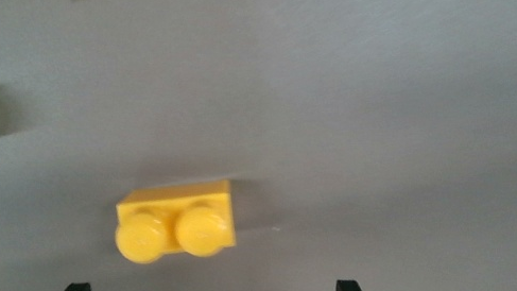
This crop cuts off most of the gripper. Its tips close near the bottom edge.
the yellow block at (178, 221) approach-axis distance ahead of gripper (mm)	59
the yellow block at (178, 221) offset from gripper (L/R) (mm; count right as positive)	-24
